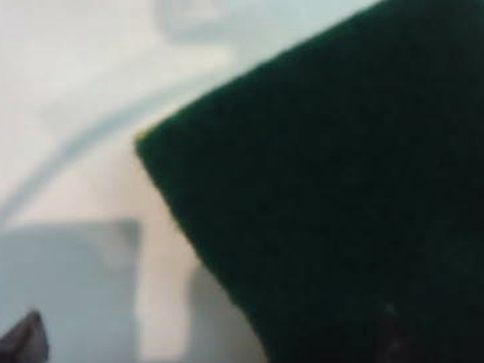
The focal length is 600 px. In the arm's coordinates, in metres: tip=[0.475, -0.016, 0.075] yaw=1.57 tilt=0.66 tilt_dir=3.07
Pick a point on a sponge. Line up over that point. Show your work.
Sponge: pixel (381, 172)
Where the gripper would land: (214, 295)
Offset right in the image ≈ 0.029 m
Offset up in the image ≈ 0.026 m
Image right, in the arm's axes = (cos(yaw), sin(yaw)) = (cos(1.57), sin(1.57)) = (0.001, 1.000)
Image up, in the arm's axes = (-sin(yaw), cos(yaw)) = (-1.000, 0.001)
Move = offset right × image right + offset up × image up = 0.029 × (0.001, 1.000) + 0.026 × (-1.000, 0.001) = (-0.026, 0.029) m
Goal = tip + move = (0.475, -0.016) + (-0.026, 0.029) = (0.449, 0.013) m
Length of the move = √((-0.026)² + 0.029²) = 0.039 m
Already lined up (within 0.02 m)? 0.039 ≥ 0.02, so no
